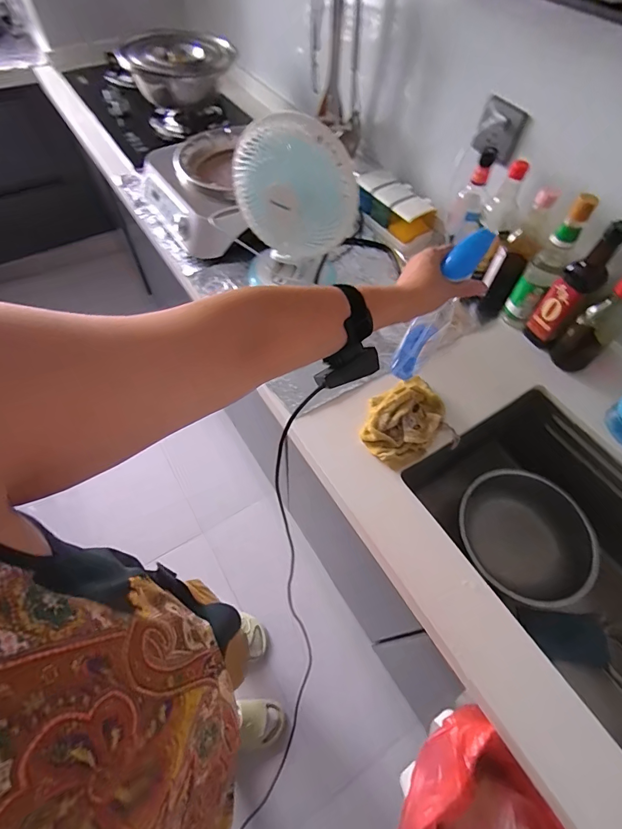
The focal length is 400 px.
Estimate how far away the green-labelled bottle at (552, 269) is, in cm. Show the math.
Edge pixels: (596, 197), (506, 323)
Actual size ≈ 28.9 cm
Apparent size = sqrt((596 - 506)^2 + (323 - 197)^2) = 155 px
Distance from the camera = focal length * actual size / apparent size = 400 * 28.9 / 155 = 74.6 cm
